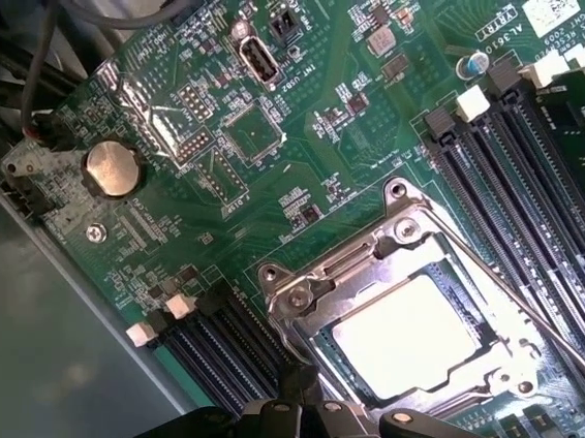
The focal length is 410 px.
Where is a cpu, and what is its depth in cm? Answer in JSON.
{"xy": [412, 336], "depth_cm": 15.1}
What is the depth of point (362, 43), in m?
0.132
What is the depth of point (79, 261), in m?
0.166
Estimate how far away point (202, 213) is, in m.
0.154
